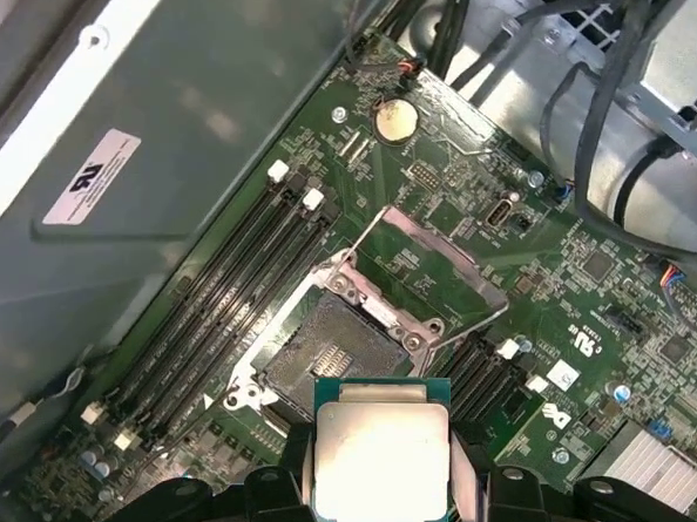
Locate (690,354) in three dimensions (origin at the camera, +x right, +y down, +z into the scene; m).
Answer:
(0.173, 0.048, 0.230)

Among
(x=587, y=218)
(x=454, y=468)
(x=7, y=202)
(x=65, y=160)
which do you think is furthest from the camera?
(x=587, y=218)

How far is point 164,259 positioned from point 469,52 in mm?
185

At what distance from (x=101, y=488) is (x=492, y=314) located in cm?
22.3

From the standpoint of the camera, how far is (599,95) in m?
0.16

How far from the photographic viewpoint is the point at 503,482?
0.10 meters

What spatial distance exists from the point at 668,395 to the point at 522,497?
0.18 metres

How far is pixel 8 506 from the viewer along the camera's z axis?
235mm

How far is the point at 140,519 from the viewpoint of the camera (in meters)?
0.10

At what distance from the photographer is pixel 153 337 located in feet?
0.78

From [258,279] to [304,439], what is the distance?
0.354 ft

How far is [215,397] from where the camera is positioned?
9.37 inches

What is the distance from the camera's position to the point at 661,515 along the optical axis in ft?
0.31

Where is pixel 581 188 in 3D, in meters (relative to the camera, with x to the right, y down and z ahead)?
(0.099, -0.031, 0.195)

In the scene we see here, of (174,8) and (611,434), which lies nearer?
(174,8)

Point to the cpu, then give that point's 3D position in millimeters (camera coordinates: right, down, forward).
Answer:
(381, 461), at (11, 64, 148)

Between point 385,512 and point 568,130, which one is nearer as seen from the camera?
point 385,512

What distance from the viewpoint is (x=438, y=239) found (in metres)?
0.23
